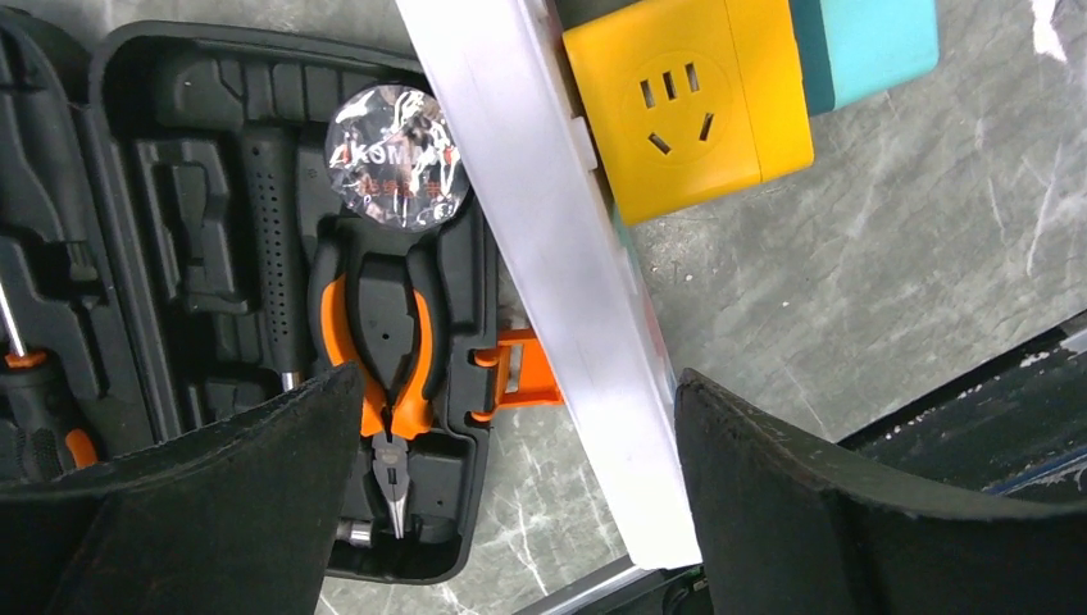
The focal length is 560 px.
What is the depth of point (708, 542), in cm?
11.9
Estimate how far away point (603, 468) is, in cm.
18.7
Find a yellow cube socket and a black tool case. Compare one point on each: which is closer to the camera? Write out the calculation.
Yellow cube socket: at (685, 64), depth ≈ 15.1 cm
Black tool case: at (130, 259), depth ≈ 21.9 cm
Depths: 15.1 < 21.9
Closer to the camera: yellow cube socket
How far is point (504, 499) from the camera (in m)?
0.300
